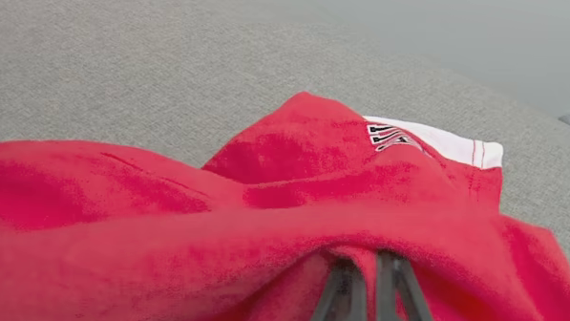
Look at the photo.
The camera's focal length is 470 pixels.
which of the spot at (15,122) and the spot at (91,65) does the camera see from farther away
the spot at (91,65)
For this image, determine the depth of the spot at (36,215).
16.8 centimetres
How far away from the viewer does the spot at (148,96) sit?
29.7 centimetres
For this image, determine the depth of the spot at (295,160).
21.0 centimetres
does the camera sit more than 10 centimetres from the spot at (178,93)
yes
